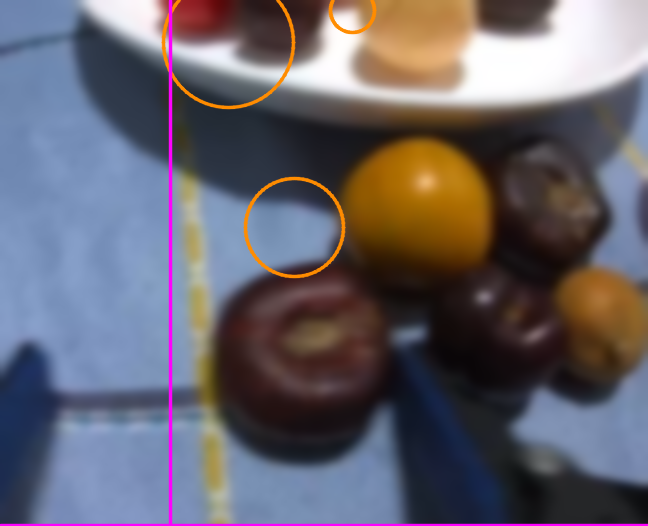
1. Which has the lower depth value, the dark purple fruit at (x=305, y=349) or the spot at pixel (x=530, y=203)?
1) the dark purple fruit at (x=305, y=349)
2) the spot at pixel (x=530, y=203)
1
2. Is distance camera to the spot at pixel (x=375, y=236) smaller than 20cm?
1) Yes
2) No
1
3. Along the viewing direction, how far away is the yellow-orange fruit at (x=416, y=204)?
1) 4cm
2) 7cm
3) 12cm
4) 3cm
3
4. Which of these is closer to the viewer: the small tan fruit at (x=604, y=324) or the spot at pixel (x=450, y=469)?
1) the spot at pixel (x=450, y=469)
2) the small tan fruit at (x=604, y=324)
1
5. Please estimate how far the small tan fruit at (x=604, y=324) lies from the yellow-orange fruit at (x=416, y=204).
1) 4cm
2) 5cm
2
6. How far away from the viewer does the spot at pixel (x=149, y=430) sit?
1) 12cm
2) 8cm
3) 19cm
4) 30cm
1
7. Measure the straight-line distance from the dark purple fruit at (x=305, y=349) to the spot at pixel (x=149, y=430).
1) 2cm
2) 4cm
2
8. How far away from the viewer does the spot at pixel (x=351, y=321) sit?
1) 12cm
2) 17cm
1
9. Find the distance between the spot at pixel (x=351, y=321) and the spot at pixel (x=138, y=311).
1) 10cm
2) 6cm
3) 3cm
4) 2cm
2
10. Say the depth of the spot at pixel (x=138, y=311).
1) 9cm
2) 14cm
2
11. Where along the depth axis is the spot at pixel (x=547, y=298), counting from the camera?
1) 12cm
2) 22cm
1
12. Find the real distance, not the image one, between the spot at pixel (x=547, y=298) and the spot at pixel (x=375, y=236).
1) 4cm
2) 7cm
1
